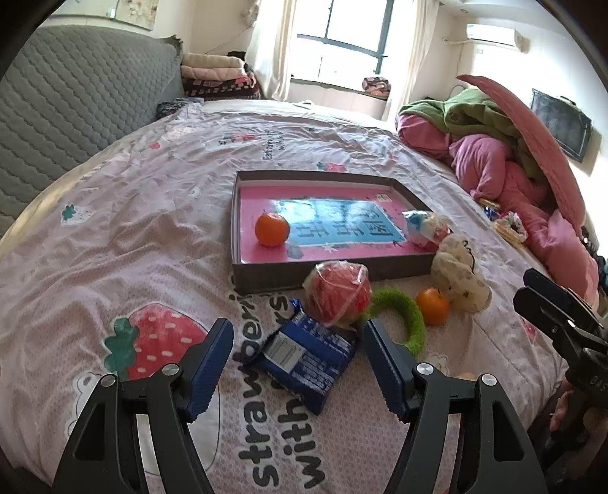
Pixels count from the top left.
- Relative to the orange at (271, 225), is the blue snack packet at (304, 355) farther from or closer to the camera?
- closer
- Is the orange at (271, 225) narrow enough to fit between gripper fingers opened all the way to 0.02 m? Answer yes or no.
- no
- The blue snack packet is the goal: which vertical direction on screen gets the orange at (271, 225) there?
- down
